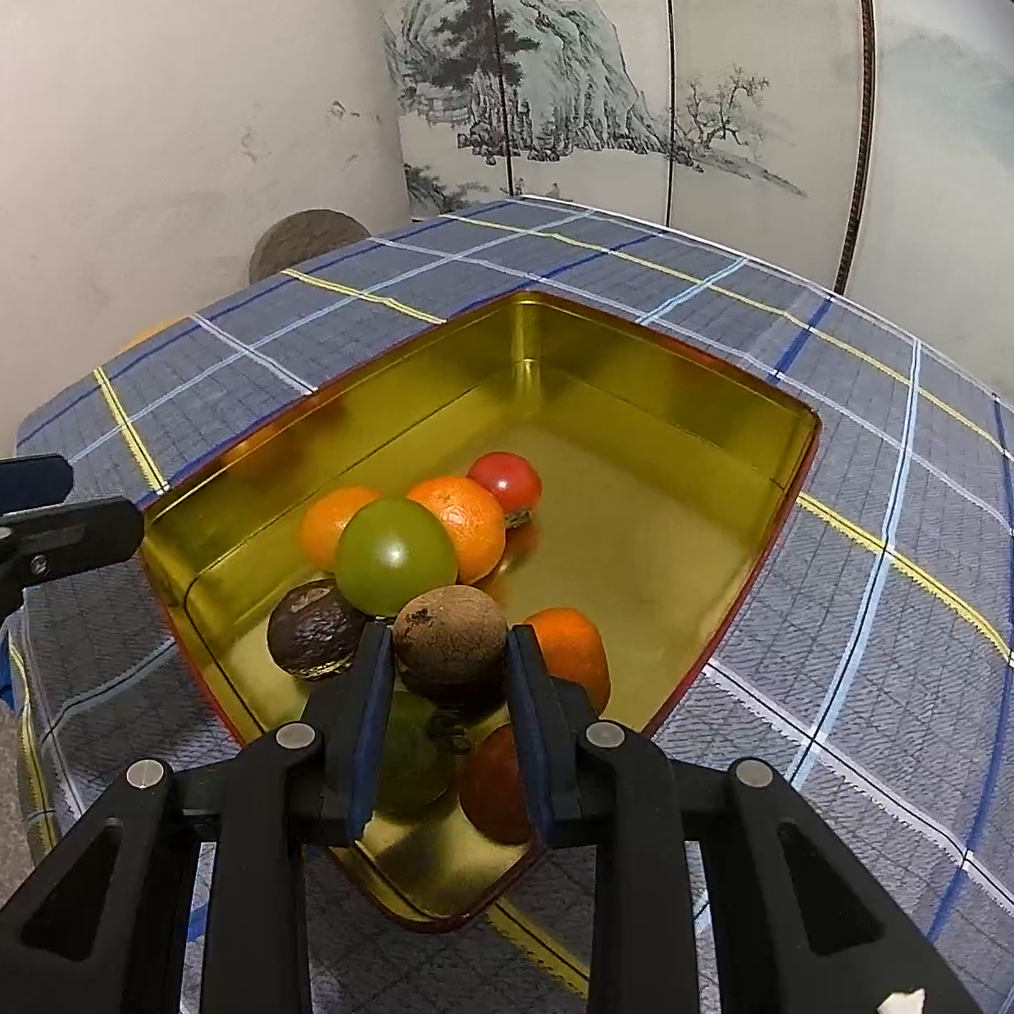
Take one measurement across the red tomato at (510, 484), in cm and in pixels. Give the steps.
True size ≈ 2.9 cm
Edges: (486, 454), (531, 510)
Size in pixels = √((531 - 486)² + (510 - 454)²) = 72 px
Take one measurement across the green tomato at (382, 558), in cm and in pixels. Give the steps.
True size ≈ 3.6 cm
Edges: (337, 584), (442, 525)
Size in pixels = √((442 - 337)² + (584 - 525)²) = 120 px
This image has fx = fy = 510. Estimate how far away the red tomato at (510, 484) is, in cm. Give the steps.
Depth = focal length · true size / size in pixels = 510 · 2.9 / 72 = 20.5 cm
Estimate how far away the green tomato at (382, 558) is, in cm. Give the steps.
Depth = focal length · true size / size in pixels = 510 · 3.6 / 120 = 15.3 cm
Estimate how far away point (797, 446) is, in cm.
18.3
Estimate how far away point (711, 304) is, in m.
0.345
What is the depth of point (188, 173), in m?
1.132
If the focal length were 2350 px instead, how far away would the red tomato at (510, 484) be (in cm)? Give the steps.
Depth = focal length · true size / size in pixels = 2350 · 2.9 / 72 = 94.7 cm
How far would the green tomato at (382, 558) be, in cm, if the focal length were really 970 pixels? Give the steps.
Depth = focal length · true size / size in pixels = 970 · 3.6 / 120 = 29.1 cm
